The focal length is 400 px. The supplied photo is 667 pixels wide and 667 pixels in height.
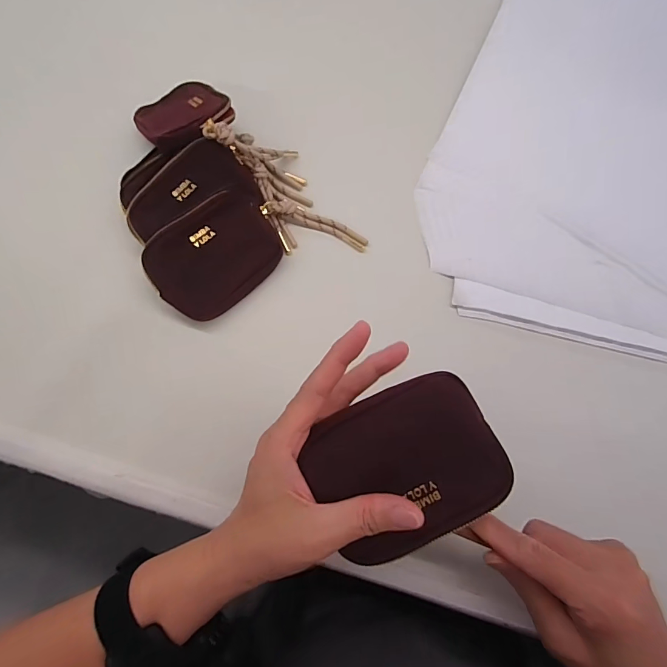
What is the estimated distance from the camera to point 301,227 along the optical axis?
15.42 inches

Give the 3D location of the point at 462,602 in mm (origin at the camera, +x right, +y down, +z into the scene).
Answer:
(97, 202, 304)

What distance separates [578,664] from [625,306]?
276 mm

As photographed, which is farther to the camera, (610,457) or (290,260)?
(610,457)

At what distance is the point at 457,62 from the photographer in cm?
45.6

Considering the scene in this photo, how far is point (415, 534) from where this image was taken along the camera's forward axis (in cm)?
22.8

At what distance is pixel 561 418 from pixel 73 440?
17.62 inches

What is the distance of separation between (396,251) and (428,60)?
0.277 metres

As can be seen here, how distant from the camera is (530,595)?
0.247 meters

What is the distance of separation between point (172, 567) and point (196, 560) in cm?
1.6

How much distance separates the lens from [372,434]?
23.7 centimetres

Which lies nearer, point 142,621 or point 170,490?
point 142,621

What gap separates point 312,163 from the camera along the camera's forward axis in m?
0.443

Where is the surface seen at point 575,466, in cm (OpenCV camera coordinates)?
(26.2, 14.3, 43.7)

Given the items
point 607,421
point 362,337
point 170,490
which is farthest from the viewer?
point 607,421

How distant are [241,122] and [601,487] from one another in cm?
60.1

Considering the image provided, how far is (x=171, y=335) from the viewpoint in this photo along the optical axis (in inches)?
13.95

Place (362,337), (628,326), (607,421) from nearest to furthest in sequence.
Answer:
(362,337) → (628,326) → (607,421)

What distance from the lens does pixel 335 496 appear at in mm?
229

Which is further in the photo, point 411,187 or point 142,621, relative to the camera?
point 411,187

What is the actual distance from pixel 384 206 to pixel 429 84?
182 mm

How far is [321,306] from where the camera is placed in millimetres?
379

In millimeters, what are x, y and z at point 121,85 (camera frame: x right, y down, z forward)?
(-338, -397, 622)
